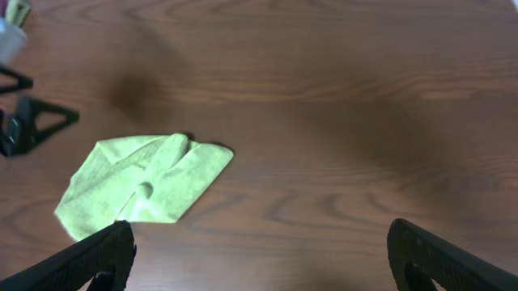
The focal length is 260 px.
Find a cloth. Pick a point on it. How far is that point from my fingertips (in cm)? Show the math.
Where the fingertips would meet: pixel (256, 240), depth ~ 9.5 cm
Cloth: pixel (142, 177), depth ~ 43.6 cm
Forward = object depth - fingertip depth = 43.6 - 9.5 = 34.1 cm
Right of the fingertips ~ -18.9 cm
Down from the fingertips ~ 2.0 cm
Distance = sqrt(forward**2 + right**2 + down**2) = sqrt(34.1**2 + (-18.9)**2 + 2.0**2) = 39.0 cm
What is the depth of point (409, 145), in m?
0.472
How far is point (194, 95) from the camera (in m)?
0.519
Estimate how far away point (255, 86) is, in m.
0.524
